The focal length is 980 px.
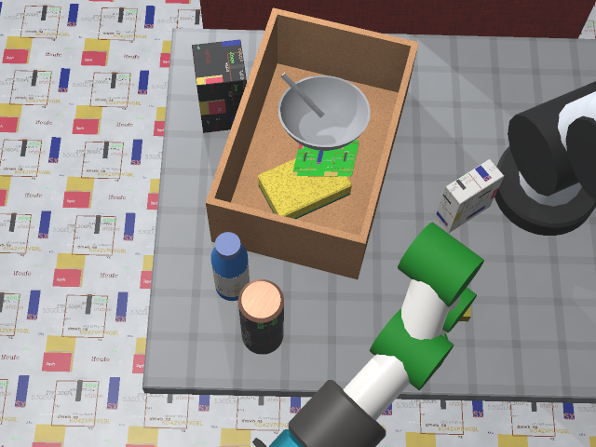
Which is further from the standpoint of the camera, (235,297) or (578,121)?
(235,297)

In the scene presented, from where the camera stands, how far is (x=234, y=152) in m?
1.25

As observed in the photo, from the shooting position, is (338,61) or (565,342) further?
(338,61)

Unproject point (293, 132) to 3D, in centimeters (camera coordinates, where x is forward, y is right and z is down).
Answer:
(129.3, -0.6, -11.9)

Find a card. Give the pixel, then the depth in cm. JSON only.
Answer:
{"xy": [326, 161], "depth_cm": 129.7}

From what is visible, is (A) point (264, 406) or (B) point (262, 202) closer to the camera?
(B) point (262, 202)

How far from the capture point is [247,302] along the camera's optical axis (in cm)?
112.8

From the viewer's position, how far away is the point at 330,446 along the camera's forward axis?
84.9 cm

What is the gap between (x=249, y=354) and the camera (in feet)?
4.07

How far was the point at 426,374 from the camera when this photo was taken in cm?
86.2

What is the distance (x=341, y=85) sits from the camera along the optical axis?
1.31 meters

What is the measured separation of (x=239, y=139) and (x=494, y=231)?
0.36 m

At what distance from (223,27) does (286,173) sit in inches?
32.23

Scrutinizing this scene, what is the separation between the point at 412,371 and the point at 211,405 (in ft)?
3.95

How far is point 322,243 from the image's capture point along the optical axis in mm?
1209

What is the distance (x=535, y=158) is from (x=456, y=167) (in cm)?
17.4

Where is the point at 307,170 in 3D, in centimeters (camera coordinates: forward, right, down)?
(130.2, 1.3, -7.0)

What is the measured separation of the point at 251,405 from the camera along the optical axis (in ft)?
6.62
